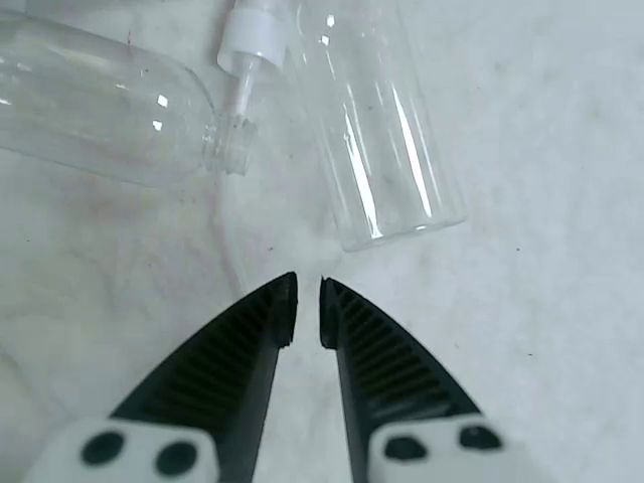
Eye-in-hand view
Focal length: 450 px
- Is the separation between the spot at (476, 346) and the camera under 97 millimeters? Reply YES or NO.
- NO.
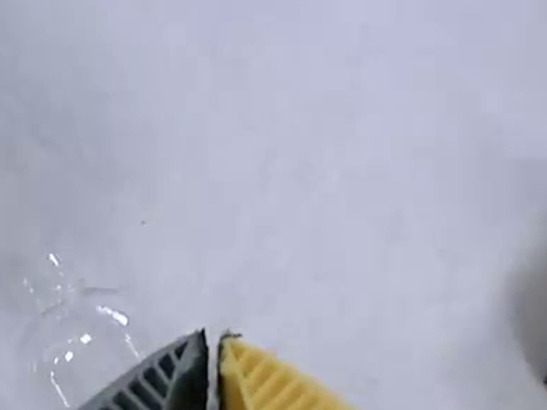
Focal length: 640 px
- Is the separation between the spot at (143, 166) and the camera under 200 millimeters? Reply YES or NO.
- NO.
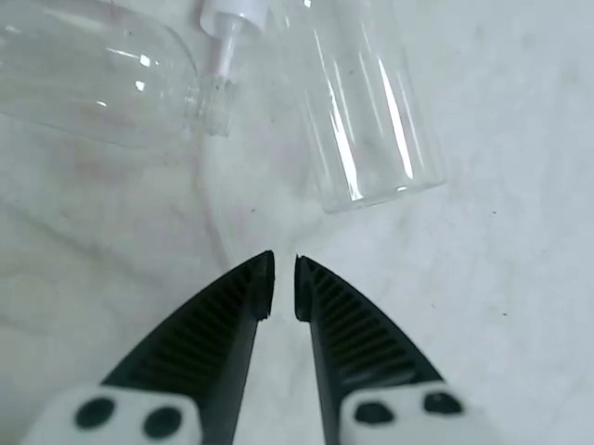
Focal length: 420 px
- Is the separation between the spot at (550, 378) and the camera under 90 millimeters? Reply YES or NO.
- NO.
